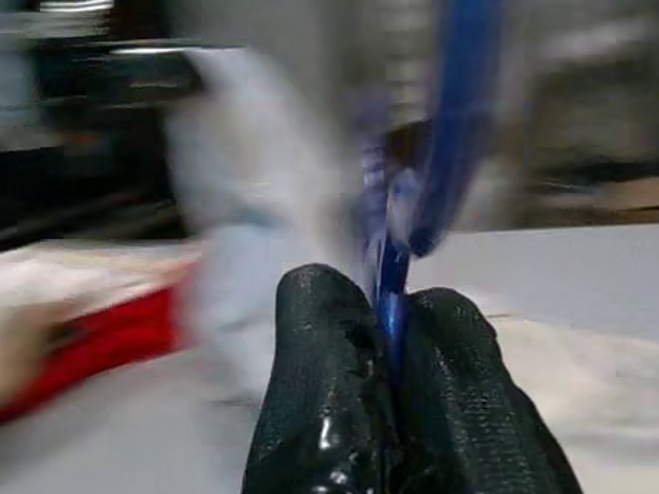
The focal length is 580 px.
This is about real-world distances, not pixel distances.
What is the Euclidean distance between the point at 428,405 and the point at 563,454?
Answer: around 16 millimeters
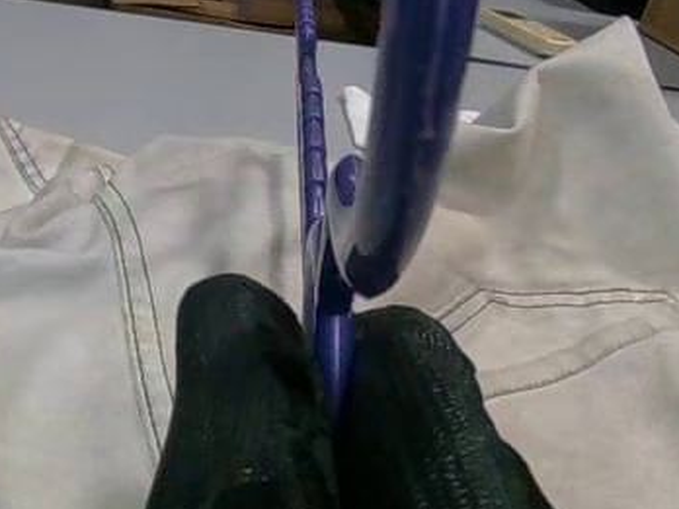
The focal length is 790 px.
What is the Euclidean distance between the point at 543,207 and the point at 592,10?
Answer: around 846 millimeters
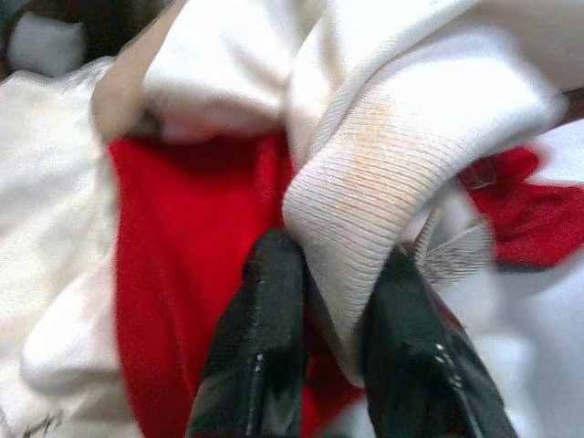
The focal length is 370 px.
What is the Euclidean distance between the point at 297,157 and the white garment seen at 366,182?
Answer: around 40 millimeters
